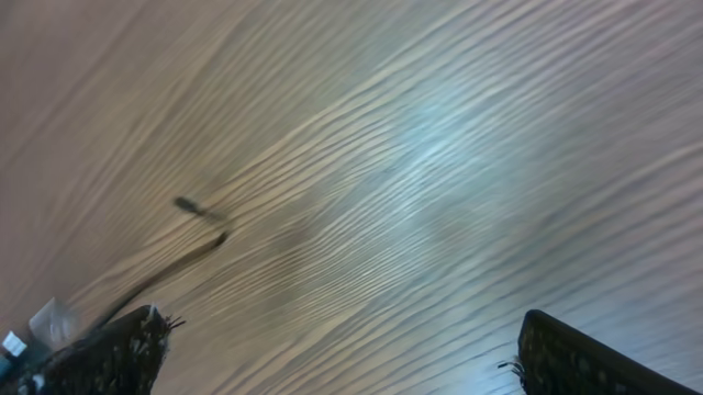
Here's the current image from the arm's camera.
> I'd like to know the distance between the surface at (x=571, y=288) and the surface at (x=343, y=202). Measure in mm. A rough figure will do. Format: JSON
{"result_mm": 182}
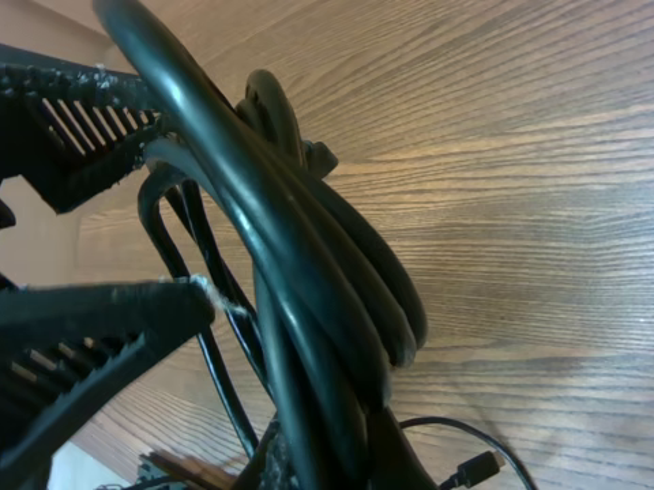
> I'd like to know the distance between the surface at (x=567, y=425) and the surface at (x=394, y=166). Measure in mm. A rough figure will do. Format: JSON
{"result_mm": 252}
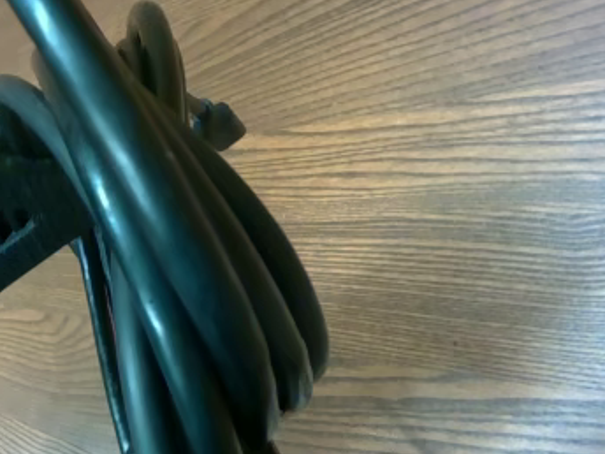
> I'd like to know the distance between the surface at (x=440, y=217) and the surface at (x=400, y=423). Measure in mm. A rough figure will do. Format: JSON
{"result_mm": 126}
